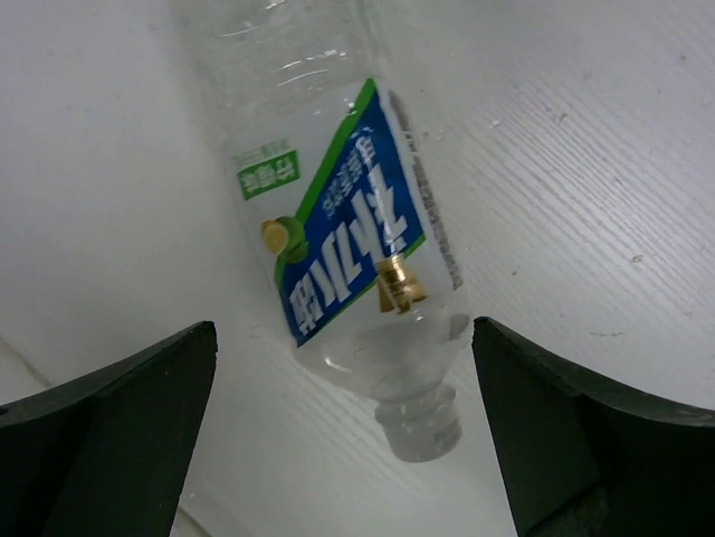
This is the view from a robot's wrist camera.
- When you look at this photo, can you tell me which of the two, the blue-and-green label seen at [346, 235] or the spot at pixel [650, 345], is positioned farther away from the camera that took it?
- The spot at pixel [650, 345]
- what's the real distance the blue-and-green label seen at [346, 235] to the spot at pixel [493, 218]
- About 8.4 centimetres
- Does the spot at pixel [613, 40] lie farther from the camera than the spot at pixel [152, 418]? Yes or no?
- Yes
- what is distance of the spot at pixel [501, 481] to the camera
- About 20.1 centimetres
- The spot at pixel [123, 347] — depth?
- About 21.2 centimetres
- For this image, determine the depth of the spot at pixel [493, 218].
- About 18.7 centimetres
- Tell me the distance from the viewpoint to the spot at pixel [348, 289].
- About 13.3 centimetres
